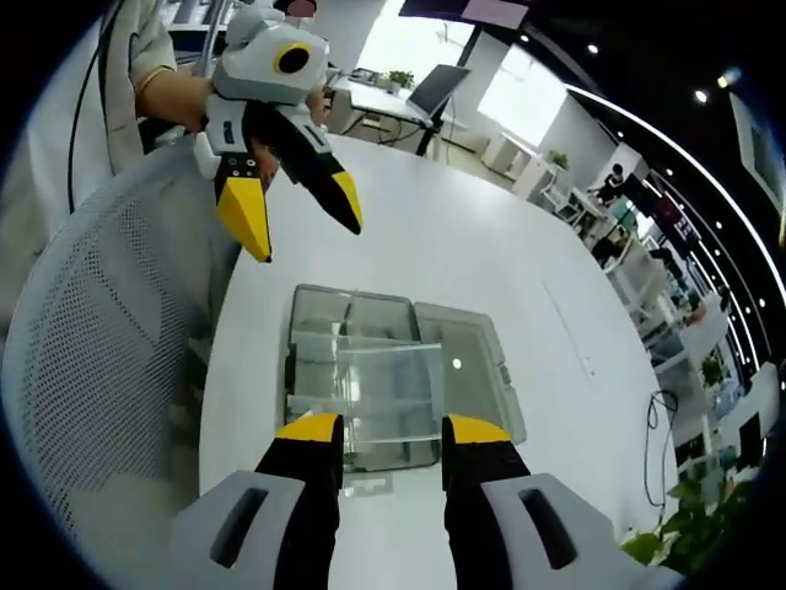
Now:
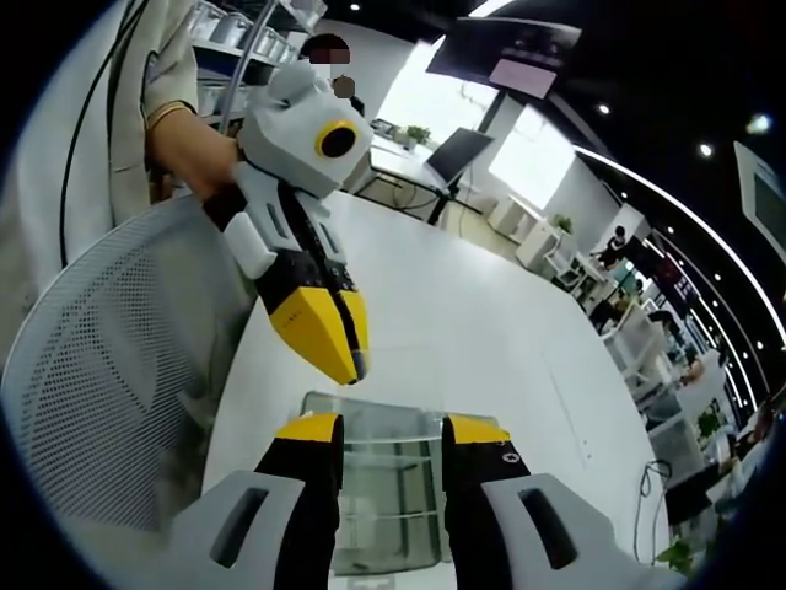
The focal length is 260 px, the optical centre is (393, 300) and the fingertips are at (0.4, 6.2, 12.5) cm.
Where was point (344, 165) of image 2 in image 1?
[302, 78]
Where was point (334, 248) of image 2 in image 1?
[321, 142]
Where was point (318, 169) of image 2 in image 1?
[278, 84]
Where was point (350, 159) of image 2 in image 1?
[307, 73]
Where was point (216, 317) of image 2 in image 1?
[212, 246]
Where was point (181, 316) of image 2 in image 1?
[179, 246]
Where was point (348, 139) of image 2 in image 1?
[302, 57]
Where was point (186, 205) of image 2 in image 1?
[176, 147]
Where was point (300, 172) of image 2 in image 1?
[262, 91]
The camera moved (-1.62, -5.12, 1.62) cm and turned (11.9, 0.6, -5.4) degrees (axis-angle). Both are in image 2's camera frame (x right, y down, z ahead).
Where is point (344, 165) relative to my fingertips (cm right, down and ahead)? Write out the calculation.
Match in image 1: (302, 78)
Lens distortion: too large to triangulate
Depth by eye ≈ 15.7 cm
Right of the camera ≈ -3.3 cm
Down from the camera ≈ -9.1 cm
From the fingertips = (right, down, depth) - fingertips = (-3.3, -9.1, 15.7) - (0.4, 6.2, 12.5) = (-3.7, -15.3, 3.2) cm
Would the fingertips close on that exact spot? no
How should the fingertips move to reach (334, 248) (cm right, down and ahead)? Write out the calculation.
Match in image 1: (321, 142)
Lens distortion: too large to triangulate
Depth by eye ≈ 16.4 cm
Right of the camera ≈ -3.9 cm
Down from the camera ≈ -3.4 cm
From the fingertips = (right, down, depth) - fingertips = (-3.9, -3.4, 16.4) - (0.4, 6.2, 12.5) = (-4.3, -9.6, 3.9) cm
Would the fingertips close on that exact spot? no
